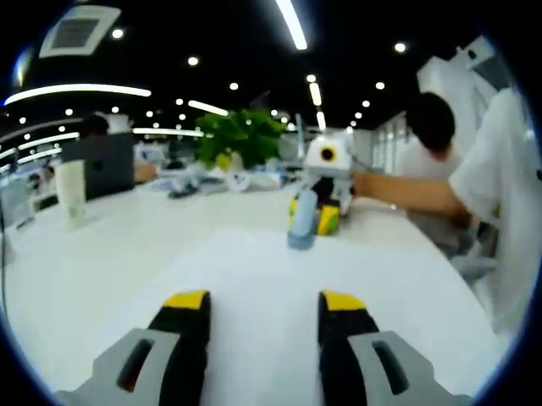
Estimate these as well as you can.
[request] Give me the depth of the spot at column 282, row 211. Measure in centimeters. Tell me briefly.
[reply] It's about 34.1 centimeters away.
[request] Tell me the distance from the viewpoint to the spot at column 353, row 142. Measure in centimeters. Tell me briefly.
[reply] I'd estimate 27.5 centimeters.
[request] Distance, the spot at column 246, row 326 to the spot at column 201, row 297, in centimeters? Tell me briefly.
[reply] Approximately 3.3 centimeters.
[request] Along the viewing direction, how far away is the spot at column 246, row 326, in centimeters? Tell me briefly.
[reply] I'd estimate 9.4 centimeters.
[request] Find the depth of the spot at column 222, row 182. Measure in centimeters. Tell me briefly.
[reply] Around 60.9 centimeters.
